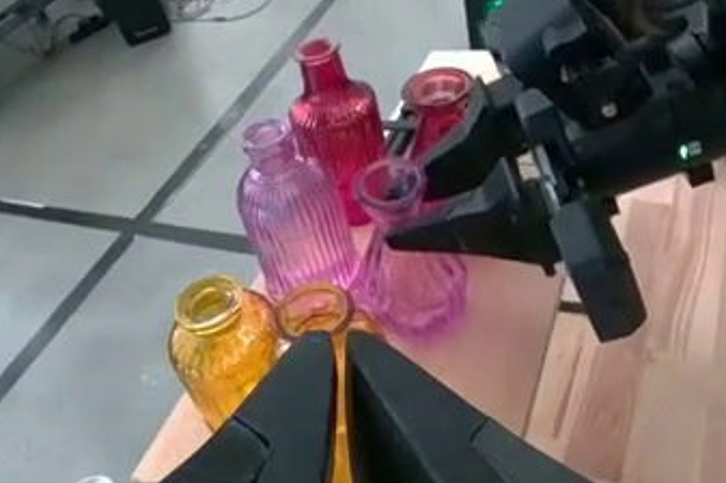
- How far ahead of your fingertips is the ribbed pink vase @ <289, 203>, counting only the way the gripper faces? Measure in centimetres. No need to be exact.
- Approximately 28 centimetres.
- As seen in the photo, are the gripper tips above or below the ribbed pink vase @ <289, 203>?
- The gripper tips appear below the ribbed pink vase @ <289, 203> in the photo.
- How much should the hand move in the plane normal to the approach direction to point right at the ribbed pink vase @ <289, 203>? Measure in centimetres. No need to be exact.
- Left: 1 centimetre, down: 6 centimetres.
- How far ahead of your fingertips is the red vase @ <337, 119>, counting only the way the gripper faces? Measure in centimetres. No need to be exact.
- Approximately 36 centimetres.
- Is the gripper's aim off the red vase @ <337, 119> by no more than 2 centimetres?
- No.
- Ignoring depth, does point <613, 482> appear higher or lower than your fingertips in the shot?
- Point <613, 482> is lower in the shot.
